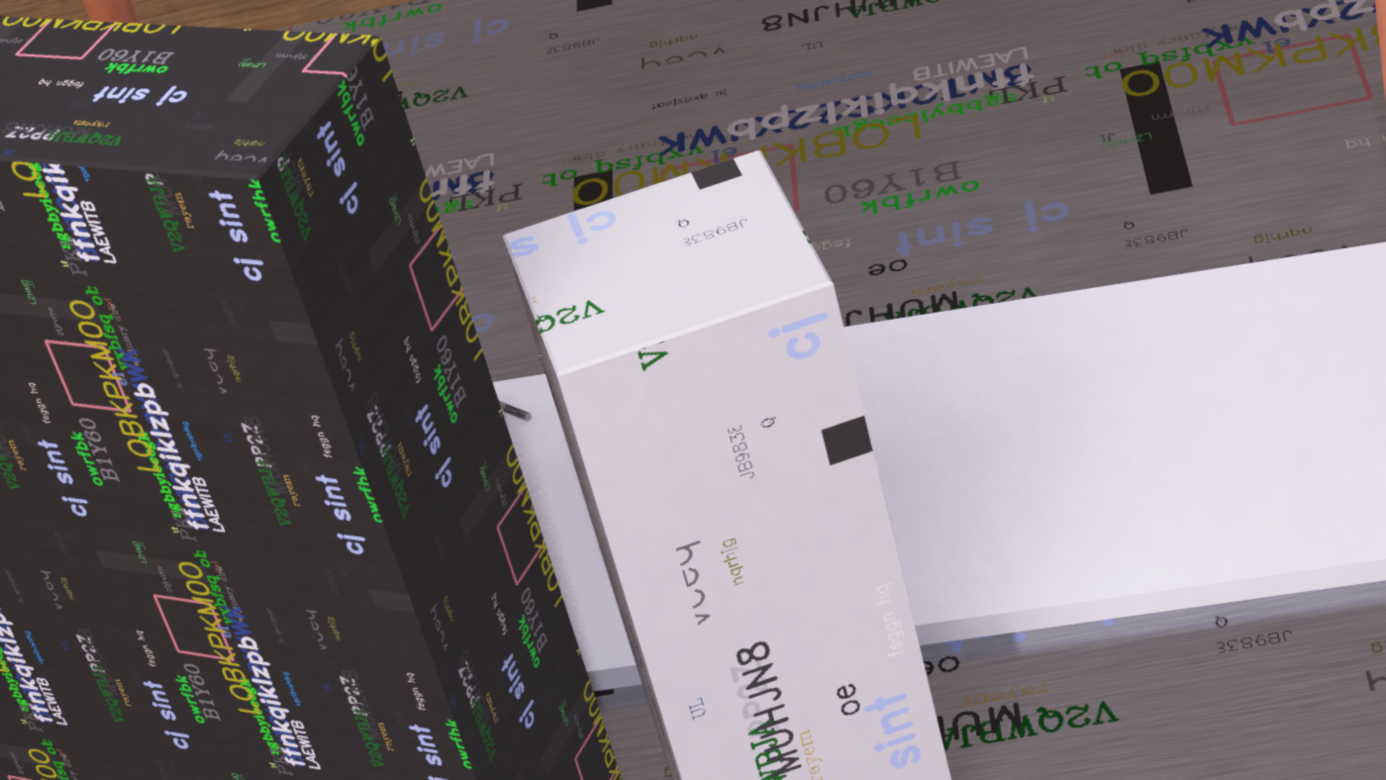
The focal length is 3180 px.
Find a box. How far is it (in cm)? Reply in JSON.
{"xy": [731, 480], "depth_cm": 80.1}
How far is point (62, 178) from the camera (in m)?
0.697
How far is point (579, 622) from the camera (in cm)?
97.9
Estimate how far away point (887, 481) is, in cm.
100.0
